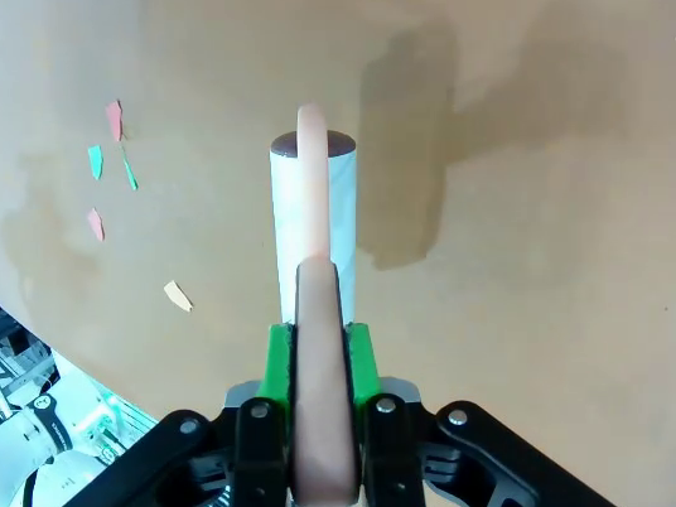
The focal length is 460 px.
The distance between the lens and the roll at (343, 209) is 7.8 inches.
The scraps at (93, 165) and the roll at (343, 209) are 13.2 inches apart.
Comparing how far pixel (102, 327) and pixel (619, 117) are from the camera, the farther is pixel (102, 327).
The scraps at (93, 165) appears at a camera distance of 16.1 inches.
